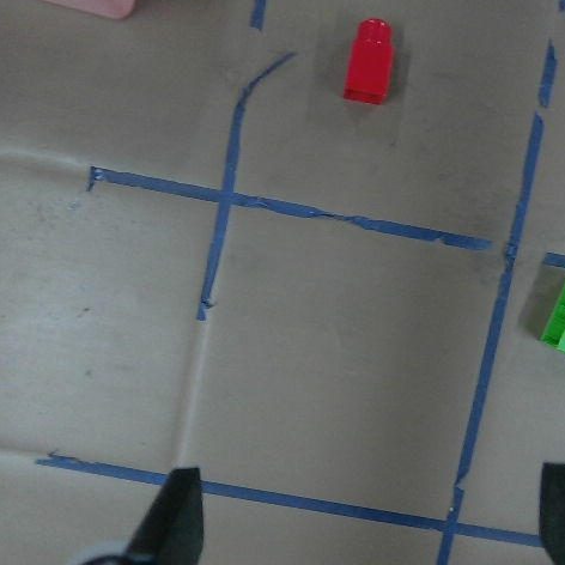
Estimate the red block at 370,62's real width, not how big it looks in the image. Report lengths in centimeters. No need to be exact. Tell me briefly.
Around 3 cm, I'd say.

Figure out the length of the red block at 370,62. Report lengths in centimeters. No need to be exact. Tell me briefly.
Looks like 6 cm.

